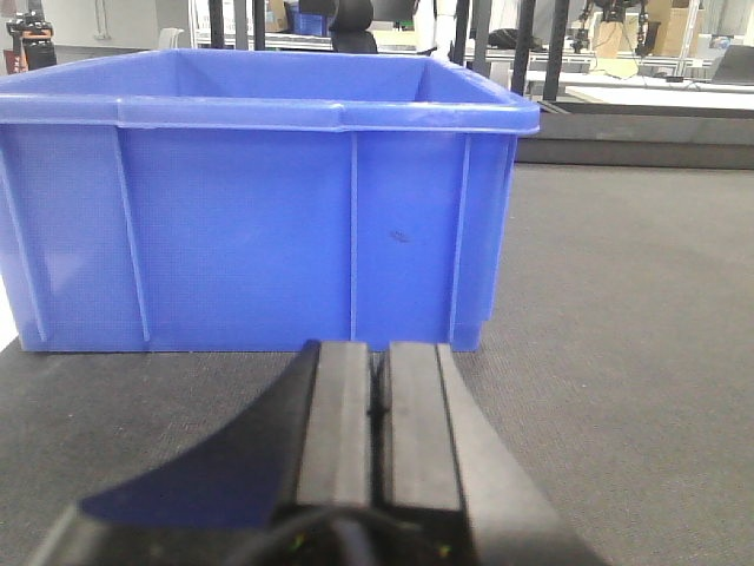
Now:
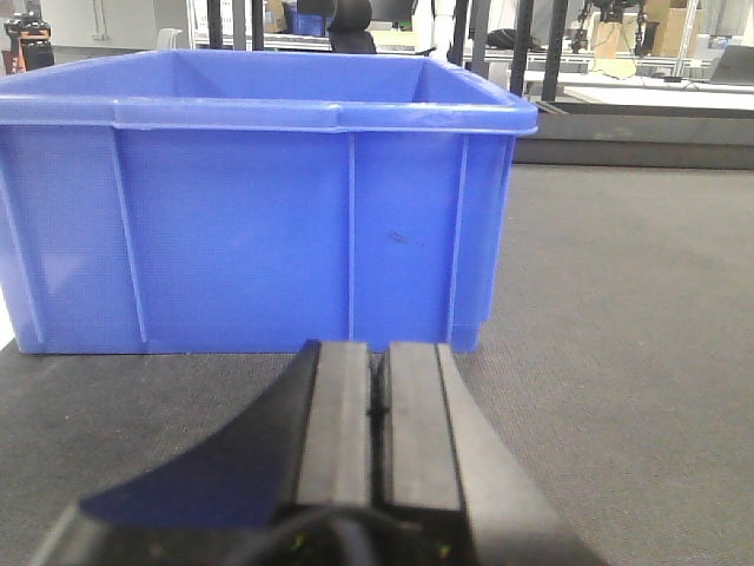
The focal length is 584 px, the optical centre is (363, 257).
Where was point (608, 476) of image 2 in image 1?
[610, 475]
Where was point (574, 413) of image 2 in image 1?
[576, 412]
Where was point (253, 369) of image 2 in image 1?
[256, 368]
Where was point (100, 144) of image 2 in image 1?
[103, 143]
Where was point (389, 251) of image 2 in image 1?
[391, 250]
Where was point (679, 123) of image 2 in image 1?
[680, 122]
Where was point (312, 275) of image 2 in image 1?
[314, 274]
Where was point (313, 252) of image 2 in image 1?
[316, 251]
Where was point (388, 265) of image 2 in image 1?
[390, 264]
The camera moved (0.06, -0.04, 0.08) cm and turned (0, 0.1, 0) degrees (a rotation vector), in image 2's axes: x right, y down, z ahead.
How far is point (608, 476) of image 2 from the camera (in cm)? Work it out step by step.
Match in image 1: (610, 475)
Lens distortion: small
Corrected for the turn = (610, 475) rotated by (0, -0.1, 0) degrees = (609, 475)
Disparity in x = 609 - 608 = 1 px, too small to triangulate
Depth by eye ~ 30.1 cm
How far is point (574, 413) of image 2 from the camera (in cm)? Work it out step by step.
Match in image 1: (576, 412)
Lens distortion: small
Corrected for the turn = (576, 412) rotated by (0, -0.1, 0) degrees = (575, 412)
Disparity in x = 575 - 574 = 1 px, too small to triangulate
Depth by eye ~ 35.2 cm
